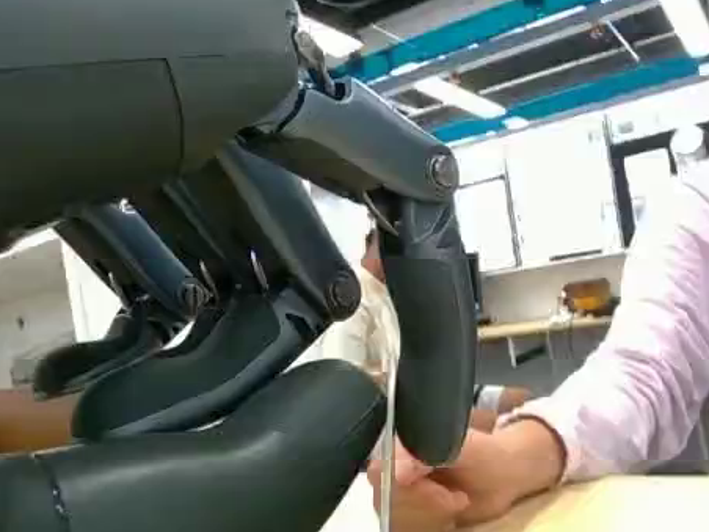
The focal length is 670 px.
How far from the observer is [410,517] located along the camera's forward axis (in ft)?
1.27

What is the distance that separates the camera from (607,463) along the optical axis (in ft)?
1.59

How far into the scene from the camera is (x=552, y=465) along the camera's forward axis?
1.488 ft

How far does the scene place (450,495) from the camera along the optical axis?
0.40 metres

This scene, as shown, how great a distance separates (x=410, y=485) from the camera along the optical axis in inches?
15.32

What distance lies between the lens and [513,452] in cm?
43.5
